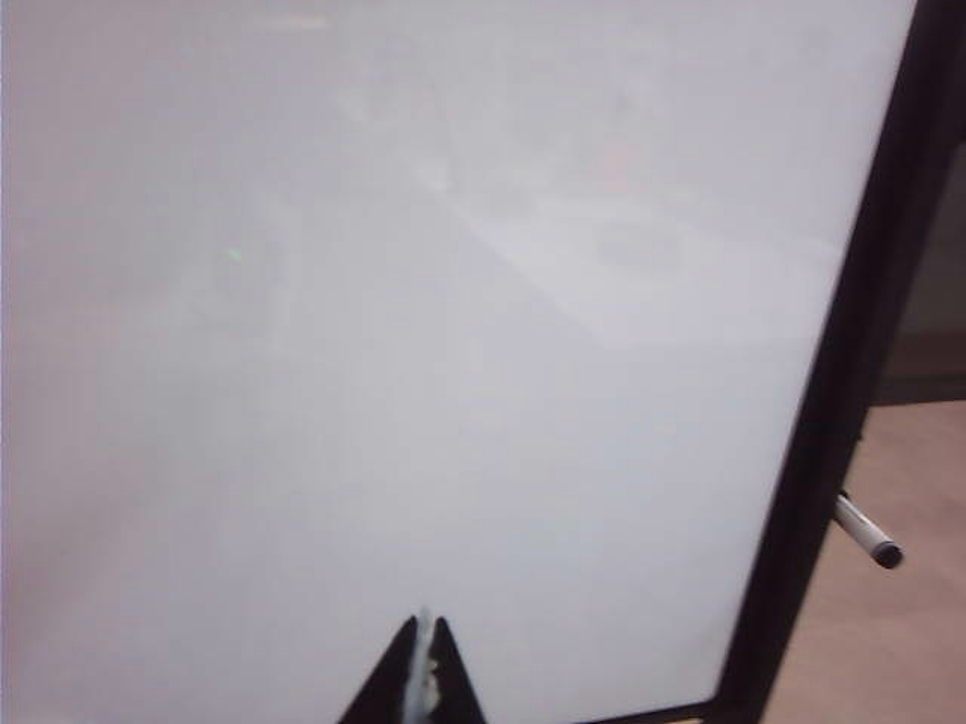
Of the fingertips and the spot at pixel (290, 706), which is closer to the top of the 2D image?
the fingertips
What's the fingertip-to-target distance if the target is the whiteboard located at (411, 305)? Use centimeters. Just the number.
24
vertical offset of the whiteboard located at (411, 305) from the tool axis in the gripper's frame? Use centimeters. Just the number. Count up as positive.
-6
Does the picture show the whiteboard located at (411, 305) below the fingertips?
no
